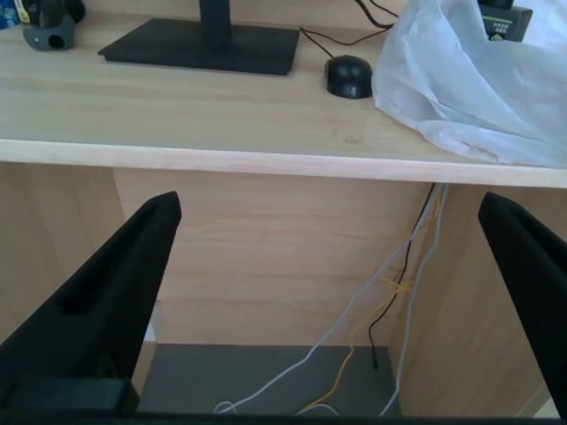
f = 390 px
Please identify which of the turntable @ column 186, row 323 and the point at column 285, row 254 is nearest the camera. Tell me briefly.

I can't find the turntable in this picture.

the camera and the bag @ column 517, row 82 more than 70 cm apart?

no

